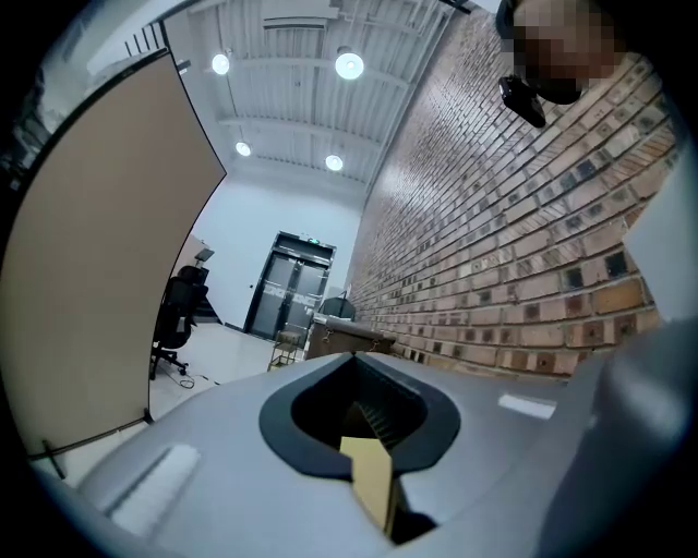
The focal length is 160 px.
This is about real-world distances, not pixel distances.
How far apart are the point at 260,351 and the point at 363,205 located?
5.337 meters

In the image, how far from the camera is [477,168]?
1.822 ft

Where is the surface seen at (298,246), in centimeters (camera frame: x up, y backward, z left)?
(88.5, -485.1, 157.4)

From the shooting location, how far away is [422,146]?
4.214ft

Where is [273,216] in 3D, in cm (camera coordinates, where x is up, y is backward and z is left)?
(191.0, -483.3, 245.7)

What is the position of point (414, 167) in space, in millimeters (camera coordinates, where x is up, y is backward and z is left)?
(1071, -1389, -639)

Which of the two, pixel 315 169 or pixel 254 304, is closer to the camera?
pixel 254 304

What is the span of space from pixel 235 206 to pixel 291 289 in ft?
11.502

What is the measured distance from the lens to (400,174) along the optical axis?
1.860 metres

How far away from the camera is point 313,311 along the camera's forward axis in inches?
177.23

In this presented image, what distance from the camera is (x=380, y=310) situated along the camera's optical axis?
54.16 inches

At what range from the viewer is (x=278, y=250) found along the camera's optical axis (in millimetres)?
4717

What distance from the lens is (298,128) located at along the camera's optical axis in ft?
11.789

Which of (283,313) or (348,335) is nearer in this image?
(348,335)

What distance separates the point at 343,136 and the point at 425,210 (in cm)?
448.4

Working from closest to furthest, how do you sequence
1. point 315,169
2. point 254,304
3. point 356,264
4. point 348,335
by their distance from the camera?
point 348,335
point 356,264
point 254,304
point 315,169

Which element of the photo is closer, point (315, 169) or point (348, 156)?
point (348, 156)

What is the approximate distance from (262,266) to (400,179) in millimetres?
4231

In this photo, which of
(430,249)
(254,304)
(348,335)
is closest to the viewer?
(348,335)

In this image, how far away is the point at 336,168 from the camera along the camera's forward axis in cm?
453.2

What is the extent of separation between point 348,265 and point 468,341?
4.489m

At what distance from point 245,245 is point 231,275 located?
3.216 feet

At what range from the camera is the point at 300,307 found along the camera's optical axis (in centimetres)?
445.9
